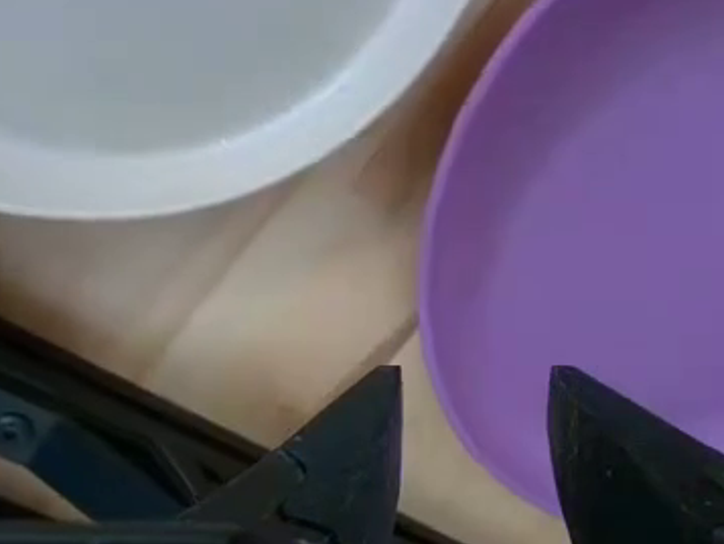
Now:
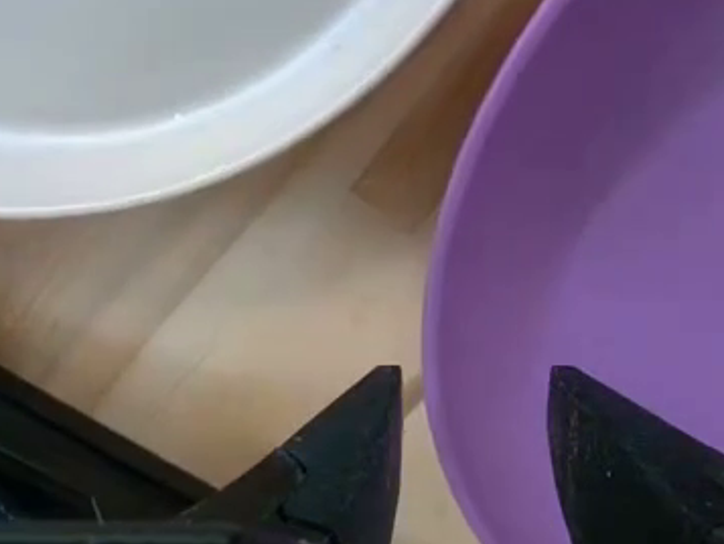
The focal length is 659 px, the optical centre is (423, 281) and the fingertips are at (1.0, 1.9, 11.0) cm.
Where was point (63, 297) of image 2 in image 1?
[119, 287]
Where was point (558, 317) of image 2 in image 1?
[511, 286]
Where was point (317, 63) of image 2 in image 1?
[332, 99]
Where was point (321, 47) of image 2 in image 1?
[334, 88]
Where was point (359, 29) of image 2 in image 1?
[362, 75]
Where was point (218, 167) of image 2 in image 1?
[260, 181]
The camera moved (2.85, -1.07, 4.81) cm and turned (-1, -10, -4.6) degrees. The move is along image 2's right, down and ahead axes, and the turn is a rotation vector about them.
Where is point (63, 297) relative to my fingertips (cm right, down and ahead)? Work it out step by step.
Same point in image 1: (119, 287)
Lens distortion: small
Corrected for the turn = (119, 287) rotated by (1, 10, 4.6) degrees = (250, 257)
Shift in x = 250 - 63 = 187 px
Pixels from centre = 250 - 423 = -173 px
Depth = (focal length * move right - pixels from centre * move ahead) / shift = (659 * 2.85 - (-173) * 4.81) / 187 = (1878.15 - (-832.13)) / 187 = 2710.28 / 187 = 14.5 cm
Right of the camera = (x - centre x) * depth / focal length = (63 - 423) * 14.5 / 659 = -7.9 cm
Down from the camera = (y - centre y) * depth / focal length = (297 - 281) * 14.5 / 659 = 0.4 cm
Offset = (right, down, depth) - fingertips = (-7.9, 0.4, 14.5) - (1.0, 1.9, 11.0) = (-8.9, -1.5, 3.5) cm
Between the fingers? no
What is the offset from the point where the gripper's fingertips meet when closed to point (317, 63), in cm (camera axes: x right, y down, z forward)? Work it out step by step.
Same point in image 1: (332, 99)
Lens distortion: small
Corrected for the turn = (332, 99) rotated by (1, 10, 4.6) degrees = (463, 86)
Shift in x = 463 - 317 = 146 px
Pixels from centre = 463 - 423 = 40 px
Depth = (focal length * move right - pixels from centre * move ahead) / shift = (659 * 2.85 - 40 * 4.81) / 146 = (1878.15 - 192.4) / 146 = 1685.75 / 146 = 11.5 cm
Right of the camera = (x - centre x) * depth / focal length = (317 - 423) * 11.5 / 659 = -1.8 cm
Down from the camera = (y - centre y) * depth / focal length = (63 - 281) * 11.5 / 659 = -3.8 cm
Offset = (right, down, depth) - fingertips = (-1.8, -3.8, 11.5) - (1.0, 1.9, 11.0) = (-2.8, -5.7, 0.5) cm
Between the fingers? no
